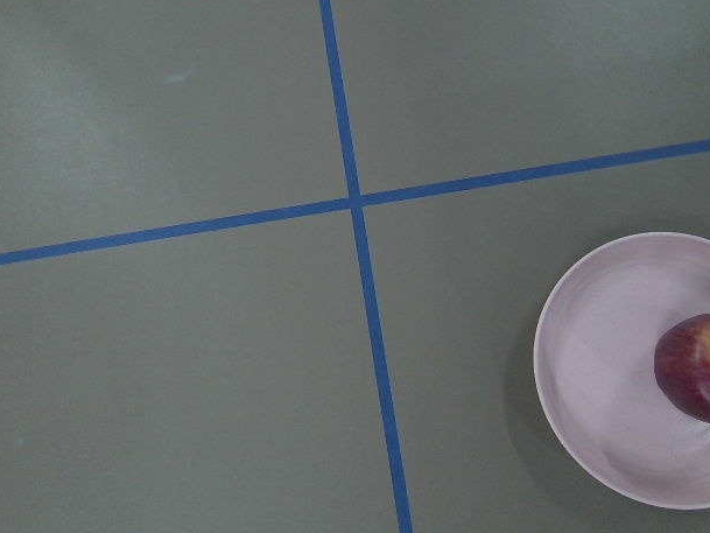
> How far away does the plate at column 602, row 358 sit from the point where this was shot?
0.425m
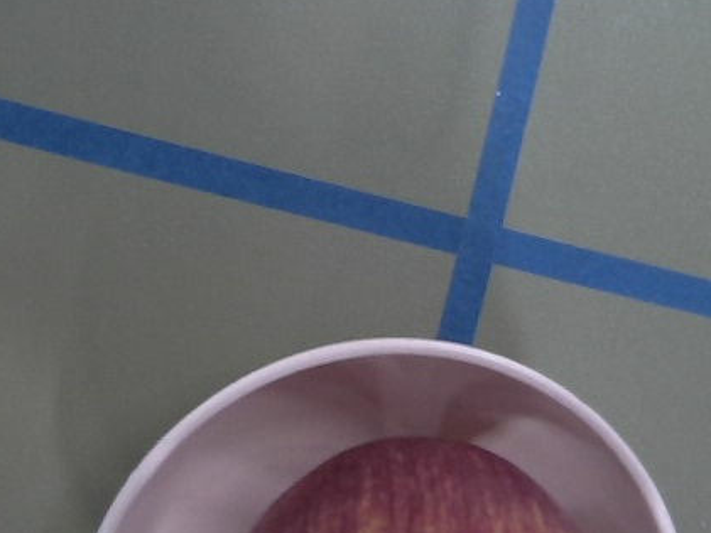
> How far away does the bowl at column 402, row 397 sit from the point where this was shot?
0.182m
